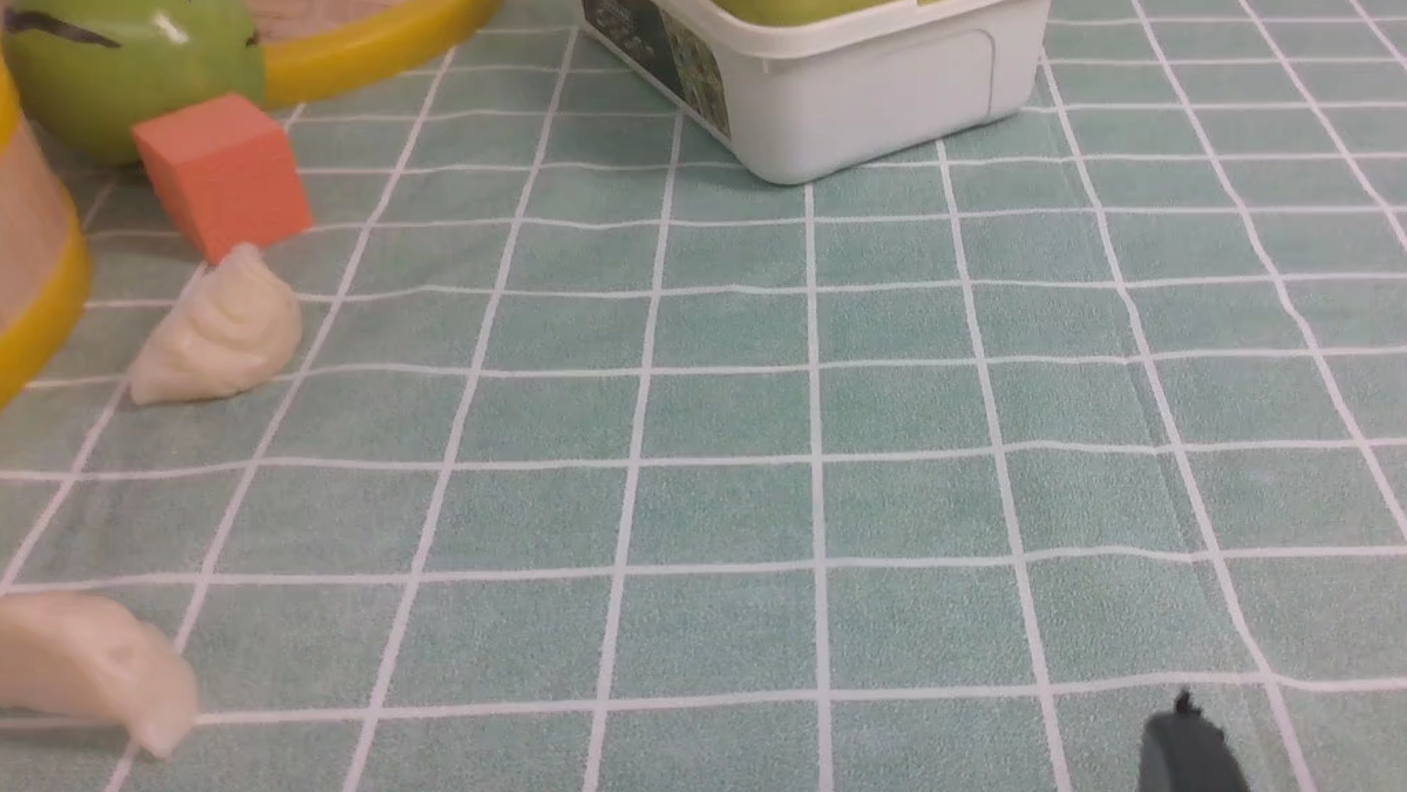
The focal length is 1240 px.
**Question:** Next: overall length of the dumpling located at (x=223, y=344). [centimetres] Number only.
**Answer:** 4.7

